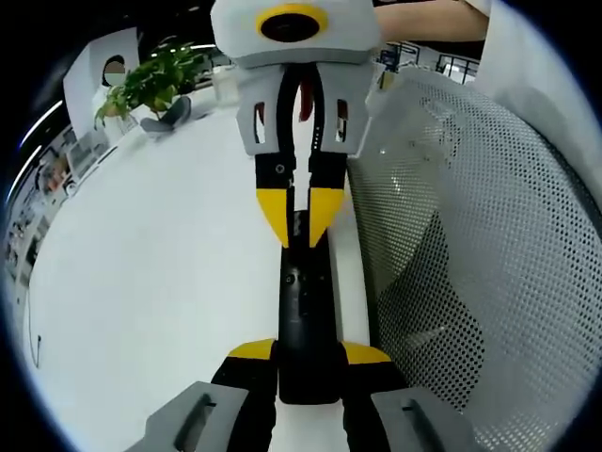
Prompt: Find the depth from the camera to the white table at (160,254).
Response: 17 centimetres

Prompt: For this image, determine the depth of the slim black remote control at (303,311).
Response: 12 centimetres

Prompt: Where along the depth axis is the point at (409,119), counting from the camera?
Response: 18 centimetres

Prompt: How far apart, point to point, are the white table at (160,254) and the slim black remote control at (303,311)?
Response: 17 centimetres

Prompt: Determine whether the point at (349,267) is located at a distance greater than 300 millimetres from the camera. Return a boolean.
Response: false

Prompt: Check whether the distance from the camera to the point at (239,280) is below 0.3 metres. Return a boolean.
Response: true

